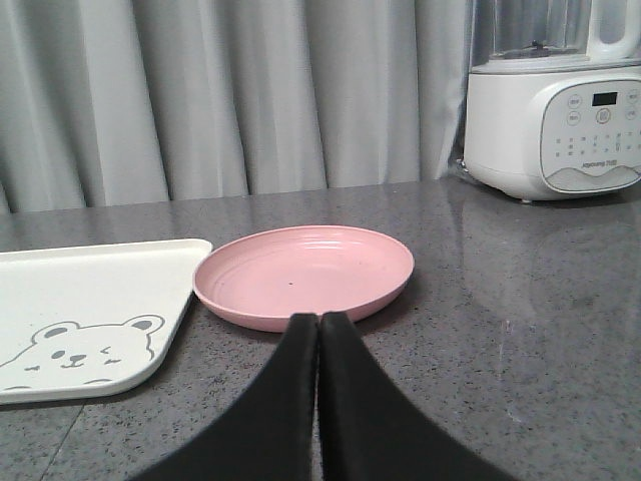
<question>How much more forward travel do the fingers need to be level with the pink plate @ x=305, y=272? (in cm) Answer in a sentence.</question>
<answer>I'd say 33.6 cm.</answer>
<question>What side-to-side motion aligns the claw with the pink plate @ x=305, y=272? (in cm) Tell me briefly.</question>
<answer>From here, 1.0 cm to the left.</answer>
